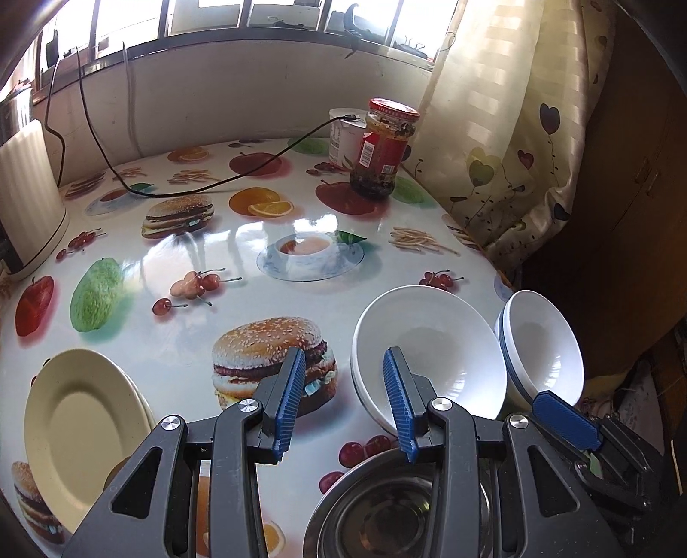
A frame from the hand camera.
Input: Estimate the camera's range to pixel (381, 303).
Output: 17.0 centimeters
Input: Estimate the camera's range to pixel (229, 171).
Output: 34.0 centimeters
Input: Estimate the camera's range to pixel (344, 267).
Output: 26.5 centimeters
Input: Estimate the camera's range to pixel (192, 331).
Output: 18.8 centimeters
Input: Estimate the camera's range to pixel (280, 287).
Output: 23.4 centimeters
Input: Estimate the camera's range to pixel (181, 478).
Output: 4.9 centimeters
